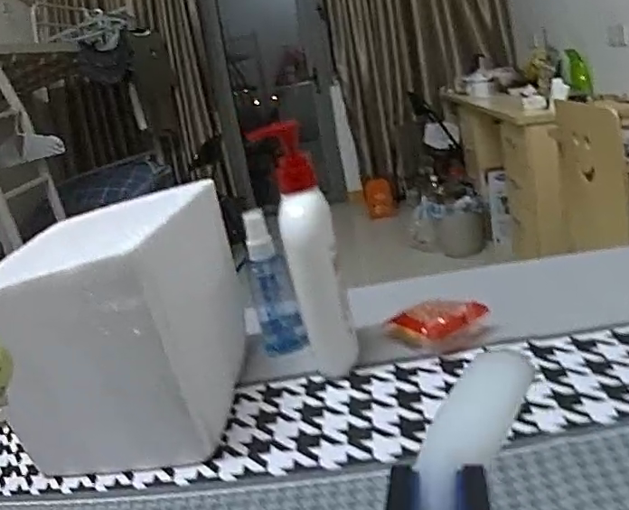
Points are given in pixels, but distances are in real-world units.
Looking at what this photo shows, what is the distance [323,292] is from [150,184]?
332.1 centimetres

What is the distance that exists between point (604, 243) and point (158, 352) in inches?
43.50

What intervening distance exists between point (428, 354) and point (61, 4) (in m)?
4.364

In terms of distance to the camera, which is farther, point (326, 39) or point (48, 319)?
point (326, 39)

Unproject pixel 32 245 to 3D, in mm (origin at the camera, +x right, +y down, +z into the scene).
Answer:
(-255, -17, 452)

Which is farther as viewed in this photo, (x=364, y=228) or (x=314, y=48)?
(x=314, y=48)

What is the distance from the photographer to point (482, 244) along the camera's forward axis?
2.638m

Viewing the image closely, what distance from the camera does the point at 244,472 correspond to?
352 mm

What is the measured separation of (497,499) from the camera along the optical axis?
272mm

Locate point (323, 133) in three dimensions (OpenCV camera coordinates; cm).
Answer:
(4.1, -90.0, 404.6)

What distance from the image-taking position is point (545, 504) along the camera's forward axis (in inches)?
10.14

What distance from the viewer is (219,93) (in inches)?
156.06

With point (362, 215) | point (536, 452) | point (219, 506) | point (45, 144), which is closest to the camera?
point (536, 452)

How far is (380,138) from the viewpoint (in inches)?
149.56

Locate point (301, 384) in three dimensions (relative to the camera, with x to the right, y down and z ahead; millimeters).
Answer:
(-12, 104, 440)

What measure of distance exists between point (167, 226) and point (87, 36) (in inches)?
114.91

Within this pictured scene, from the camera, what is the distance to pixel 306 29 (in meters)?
3.814

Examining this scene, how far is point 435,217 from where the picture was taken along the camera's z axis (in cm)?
262.9

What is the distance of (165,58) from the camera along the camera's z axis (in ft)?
11.993

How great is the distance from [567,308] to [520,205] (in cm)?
168.3

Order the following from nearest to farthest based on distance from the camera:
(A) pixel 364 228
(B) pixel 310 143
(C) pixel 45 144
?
(C) pixel 45 144
(A) pixel 364 228
(B) pixel 310 143

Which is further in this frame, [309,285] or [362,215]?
[362,215]

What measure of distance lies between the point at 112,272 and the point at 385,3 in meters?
3.703
